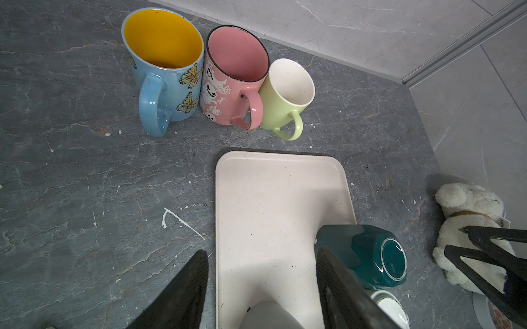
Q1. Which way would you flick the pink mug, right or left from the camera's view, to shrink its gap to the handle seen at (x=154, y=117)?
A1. left

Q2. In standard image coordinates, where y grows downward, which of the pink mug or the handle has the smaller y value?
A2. the pink mug

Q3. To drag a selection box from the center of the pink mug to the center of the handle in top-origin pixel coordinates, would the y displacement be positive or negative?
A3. positive

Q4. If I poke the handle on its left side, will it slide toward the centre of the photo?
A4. yes

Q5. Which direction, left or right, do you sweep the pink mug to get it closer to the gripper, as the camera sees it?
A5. right

